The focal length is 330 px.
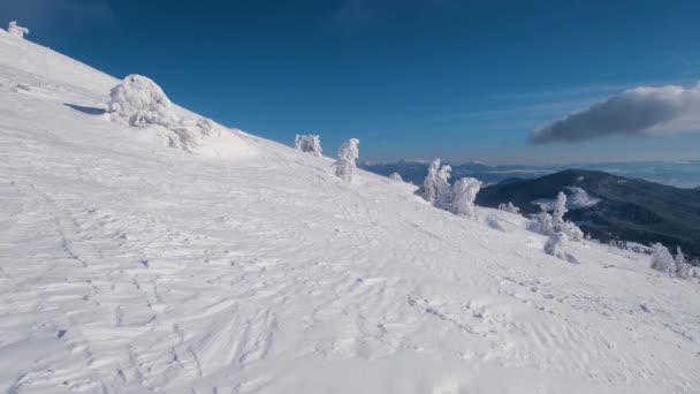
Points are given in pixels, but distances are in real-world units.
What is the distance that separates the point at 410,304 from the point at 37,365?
8045 mm

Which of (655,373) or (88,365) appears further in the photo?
(655,373)

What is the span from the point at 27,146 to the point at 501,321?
20184 millimetres

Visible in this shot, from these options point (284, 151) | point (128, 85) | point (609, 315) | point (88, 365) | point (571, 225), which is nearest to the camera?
point (88, 365)

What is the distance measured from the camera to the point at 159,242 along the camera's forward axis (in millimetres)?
9734

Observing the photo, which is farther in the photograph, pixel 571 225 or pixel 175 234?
pixel 571 225

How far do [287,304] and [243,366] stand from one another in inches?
97.0

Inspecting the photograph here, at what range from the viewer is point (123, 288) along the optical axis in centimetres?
704

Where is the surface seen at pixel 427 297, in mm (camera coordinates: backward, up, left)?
(-10547, -3215, -2480)

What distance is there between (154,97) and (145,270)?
25.0 metres

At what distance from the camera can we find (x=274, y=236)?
1315 cm

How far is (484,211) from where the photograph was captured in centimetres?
6044

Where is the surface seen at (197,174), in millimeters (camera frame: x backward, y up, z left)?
(-19812, 1346, 9146)

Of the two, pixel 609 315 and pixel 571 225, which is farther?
pixel 571 225

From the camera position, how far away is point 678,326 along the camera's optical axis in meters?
16.1

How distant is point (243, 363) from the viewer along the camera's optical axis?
5734 mm

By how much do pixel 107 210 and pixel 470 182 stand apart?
45.6 m

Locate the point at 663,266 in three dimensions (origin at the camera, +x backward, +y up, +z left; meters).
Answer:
(-48.44, -10.21, -45.99)

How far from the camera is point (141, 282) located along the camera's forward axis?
7.48 metres

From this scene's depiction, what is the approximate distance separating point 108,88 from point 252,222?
4781 centimetres

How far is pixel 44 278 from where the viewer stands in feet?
21.6

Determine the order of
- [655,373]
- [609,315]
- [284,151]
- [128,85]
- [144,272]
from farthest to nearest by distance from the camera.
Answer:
[284,151]
[128,85]
[609,315]
[655,373]
[144,272]

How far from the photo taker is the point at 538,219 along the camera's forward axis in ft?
208
